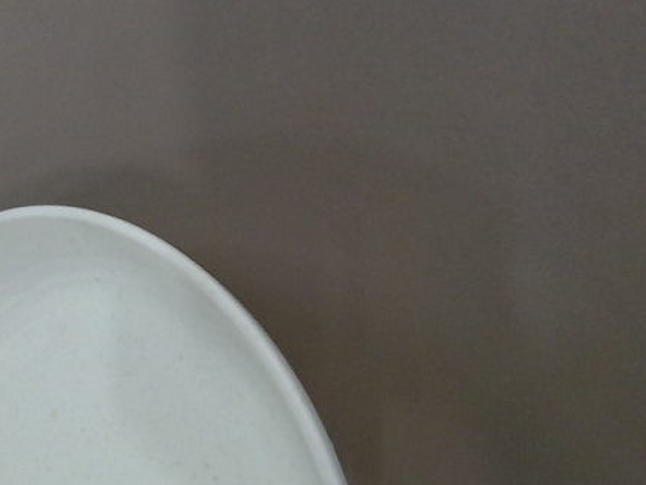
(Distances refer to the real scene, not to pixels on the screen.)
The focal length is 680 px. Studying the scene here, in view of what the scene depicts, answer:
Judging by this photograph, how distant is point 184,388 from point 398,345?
6.0cm

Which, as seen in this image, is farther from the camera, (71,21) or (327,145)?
(71,21)

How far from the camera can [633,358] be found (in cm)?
16.6

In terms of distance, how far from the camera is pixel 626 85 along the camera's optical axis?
0.16 m

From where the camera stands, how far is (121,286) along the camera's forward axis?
193 millimetres

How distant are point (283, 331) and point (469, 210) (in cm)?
6.2

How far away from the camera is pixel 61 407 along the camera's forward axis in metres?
0.21

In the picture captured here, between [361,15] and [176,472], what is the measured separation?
134mm

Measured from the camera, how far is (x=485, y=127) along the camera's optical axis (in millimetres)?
172

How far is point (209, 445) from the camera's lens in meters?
0.18

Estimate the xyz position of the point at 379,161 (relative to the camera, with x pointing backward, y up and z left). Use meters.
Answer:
(-0.181, 0.021, -0.015)

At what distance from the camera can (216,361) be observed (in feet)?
0.60

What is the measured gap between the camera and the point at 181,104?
7.80 inches

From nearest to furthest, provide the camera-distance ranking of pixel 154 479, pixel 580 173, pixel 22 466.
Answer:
1. pixel 580 173
2. pixel 154 479
3. pixel 22 466

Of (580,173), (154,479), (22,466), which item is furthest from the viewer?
(22,466)

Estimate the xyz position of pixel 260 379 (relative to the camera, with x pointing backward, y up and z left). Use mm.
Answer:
(-177, -36, 16)

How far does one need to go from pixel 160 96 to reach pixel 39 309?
2.92 inches

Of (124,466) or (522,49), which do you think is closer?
(522,49)

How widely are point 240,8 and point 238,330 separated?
0.09m

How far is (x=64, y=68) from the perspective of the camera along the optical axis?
21.0 centimetres

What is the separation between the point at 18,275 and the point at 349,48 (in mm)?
117

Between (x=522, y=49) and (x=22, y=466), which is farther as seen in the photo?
(x=22, y=466)

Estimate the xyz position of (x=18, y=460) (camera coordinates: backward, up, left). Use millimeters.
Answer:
(-215, -70, 98)
